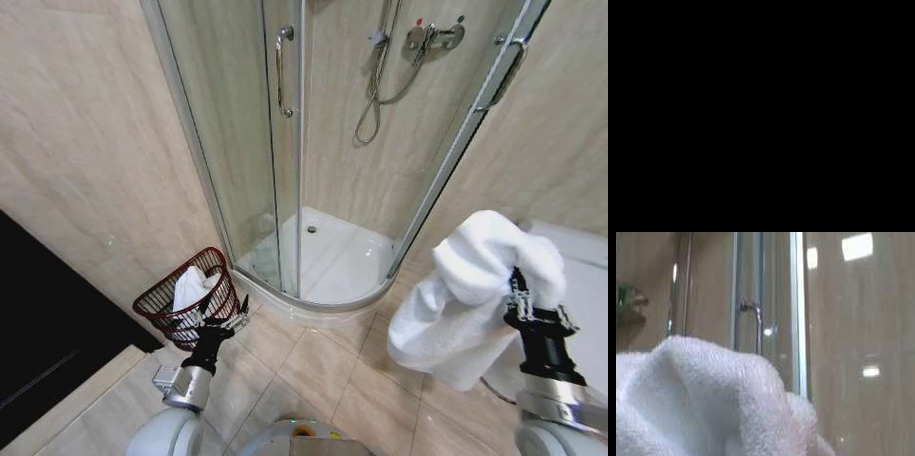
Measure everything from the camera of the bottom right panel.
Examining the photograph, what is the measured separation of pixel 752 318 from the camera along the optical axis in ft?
2.693

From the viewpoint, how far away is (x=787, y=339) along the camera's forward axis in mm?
779

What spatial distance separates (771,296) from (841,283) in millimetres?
180

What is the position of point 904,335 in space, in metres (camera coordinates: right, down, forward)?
(0.307, -0.013, 0.786)

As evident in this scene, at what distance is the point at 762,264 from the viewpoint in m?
0.878

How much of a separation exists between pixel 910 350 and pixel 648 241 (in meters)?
0.820

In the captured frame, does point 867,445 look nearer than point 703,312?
Yes

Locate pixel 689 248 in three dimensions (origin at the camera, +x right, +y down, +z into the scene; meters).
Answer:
(-0.233, -0.217, 1.045)

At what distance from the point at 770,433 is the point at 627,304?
3.008 ft

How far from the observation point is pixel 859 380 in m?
0.788

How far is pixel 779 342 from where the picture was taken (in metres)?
0.783

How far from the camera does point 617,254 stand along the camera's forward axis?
3.757ft

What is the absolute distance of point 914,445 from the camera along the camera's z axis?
0.712 m

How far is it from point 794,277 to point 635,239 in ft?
1.942

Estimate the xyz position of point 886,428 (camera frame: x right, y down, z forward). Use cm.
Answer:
(25.5, 13.5, 73.9)

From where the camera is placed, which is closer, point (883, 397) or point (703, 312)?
point (883, 397)

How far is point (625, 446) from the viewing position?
0.196 m

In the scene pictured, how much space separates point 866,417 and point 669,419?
2.052 ft

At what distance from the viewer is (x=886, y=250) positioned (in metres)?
0.858

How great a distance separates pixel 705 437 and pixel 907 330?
0.688m
